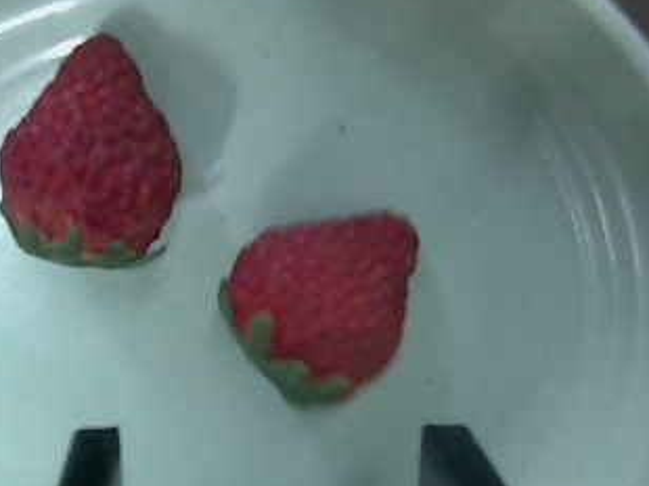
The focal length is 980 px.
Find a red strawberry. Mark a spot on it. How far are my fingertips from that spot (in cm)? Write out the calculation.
Where the fingertips would meet: pixel (274, 477), depth ≈ 15.9 cm
Red strawberry: pixel (91, 164), depth ≈ 15.7 cm
Forward = object depth - fingertip depth = 15.7 - 15.9 = -0.2 cm
Right of the fingertips ≈ -3.0 cm
Down from the fingertips ≈ -5.1 cm
Distance = √(forward² + right² + down²) = √((-0.2)² + (-3.0)² + (-5.1)²) = 5.9 cm
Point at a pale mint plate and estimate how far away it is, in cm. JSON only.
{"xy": [356, 42], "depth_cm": 15.9}
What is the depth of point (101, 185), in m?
0.158
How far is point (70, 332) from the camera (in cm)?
19.9
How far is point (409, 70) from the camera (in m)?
0.160
